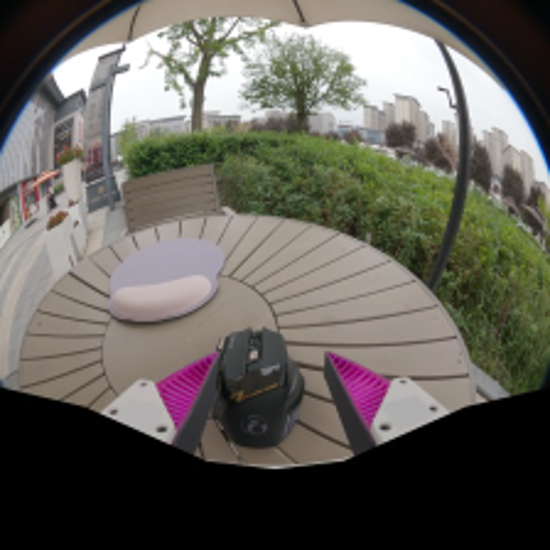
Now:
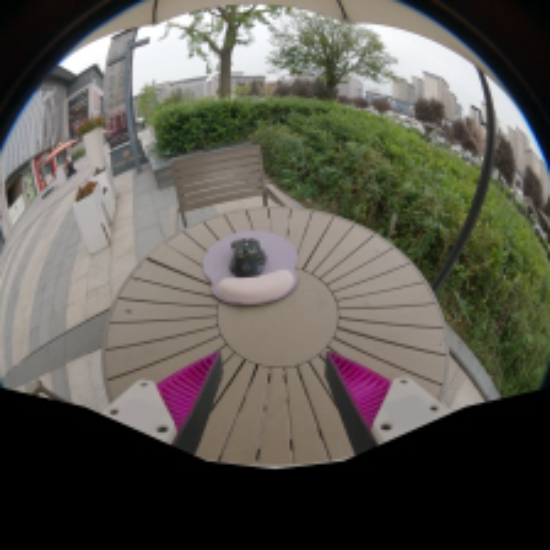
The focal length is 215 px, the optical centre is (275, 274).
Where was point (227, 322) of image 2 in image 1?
[111, 344]
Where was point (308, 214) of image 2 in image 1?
[252, 220]
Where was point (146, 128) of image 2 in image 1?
[123, 167]
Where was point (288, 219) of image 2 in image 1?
[226, 225]
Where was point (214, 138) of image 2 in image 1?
hidden
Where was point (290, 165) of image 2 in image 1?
[257, 197]
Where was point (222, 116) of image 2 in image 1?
[190, 150]
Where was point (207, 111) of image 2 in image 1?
[177, 145]
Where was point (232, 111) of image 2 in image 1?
[201, 146]
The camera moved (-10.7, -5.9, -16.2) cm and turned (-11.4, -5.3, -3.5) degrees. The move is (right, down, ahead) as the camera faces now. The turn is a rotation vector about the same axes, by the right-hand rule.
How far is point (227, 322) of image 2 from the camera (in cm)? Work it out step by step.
In image 1: (111, 344)
Lens distortion: too large to triangulate
Estimated depth ≈ 41.1 cm
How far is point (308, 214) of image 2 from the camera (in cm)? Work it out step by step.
In image 1: (252, 220)
Lens distortion: small
Corrected for the turn = (252, 220) rotated by (11.4, 5.3, 3.5) degrees = (276, 171)
Disparity in y = 171 - 214 = -43 px
Pixels from centre = 171 - 274 = -103 px
Depth = (focal length * move down - pixels from centre * move ahead) / disparity = (215 * (-5.9) - (-103) * (-16.2)) / (-43) = (-1268.5 - 1668.6) / (-43) = -2937.1 / (-43) = 68.3 cm
